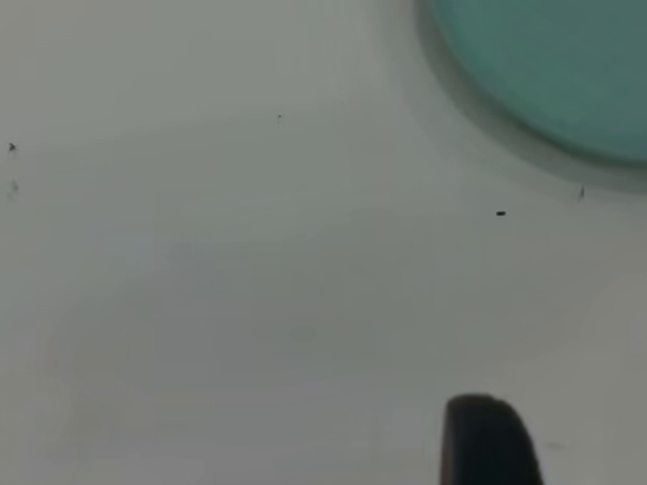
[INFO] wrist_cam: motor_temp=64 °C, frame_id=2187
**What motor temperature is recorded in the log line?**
64 °C

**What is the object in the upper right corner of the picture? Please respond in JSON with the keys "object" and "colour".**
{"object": "round, flat item resembling a plate or lid", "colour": "teal green"}

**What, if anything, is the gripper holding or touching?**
Nothing visible

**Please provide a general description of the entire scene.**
The photo shows a pale, greyish-white surface with several small dark specks or marks on it. Part of a round, teal-green object resembling a plate or lid enters at the upper right. A dark, rounded shape, possibly a gripper finger, protrudes from the bottom edge, to the right of centre.

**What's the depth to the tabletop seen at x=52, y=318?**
0.456m

